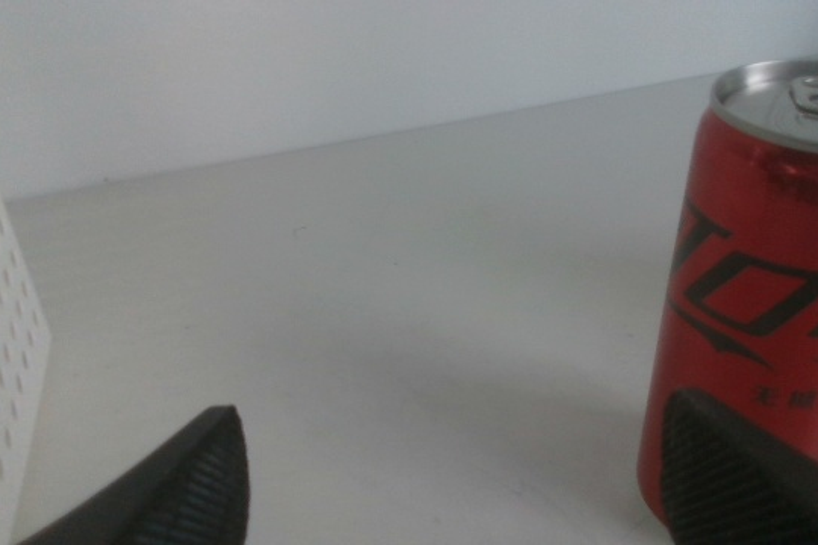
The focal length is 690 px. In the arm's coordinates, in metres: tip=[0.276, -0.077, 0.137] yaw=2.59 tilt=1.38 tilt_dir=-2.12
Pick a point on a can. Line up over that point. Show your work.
Can: pixel (783, 273)
Going straight down, the gripper lands: below the picture
Gap right in the picture ≈ 0.077 m
Gap up in the picture ≈ 0.050 m
Picture right, in the arm's axes = (cos(yaw), sin(yaw)) = (cos(2.59), sin(2.59)) = (-0.852, 0.524)
Picture up, in the arm's axes = (-sin(yaw), cos(yaw)) = (-0.524, -0.852)
Move = gap right × picture right + gap up × picture up = 0.077 × (-0.852, 0.524) + 0.050 × (-0.524, -0.852) = (-0.092, -0.002) m
New position = tip + move = (0.276, -0.077) + (-0.092, -0.002) = (0.184, -0.079) m
Distance to move = √((-0.092)² + (-0.002)²) = 0.092 m
Lined up to begin with (within 0.02 m)? 0.092 ≥ 0.02, so no
